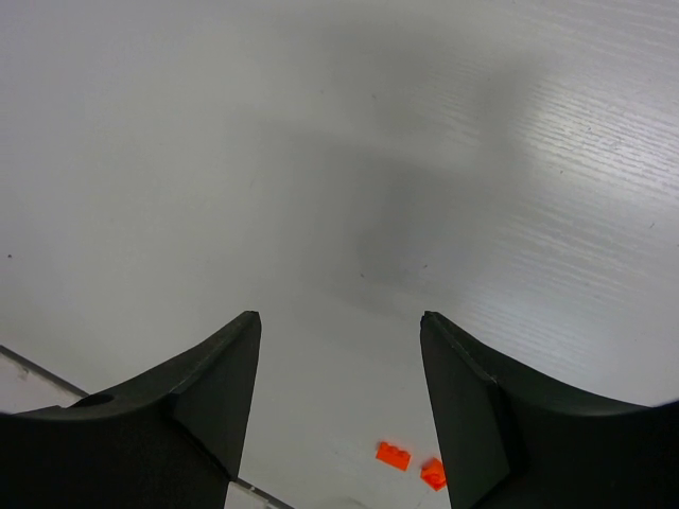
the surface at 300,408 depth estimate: 32 centimetres
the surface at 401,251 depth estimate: 26 centimetres
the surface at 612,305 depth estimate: 23 centimetres
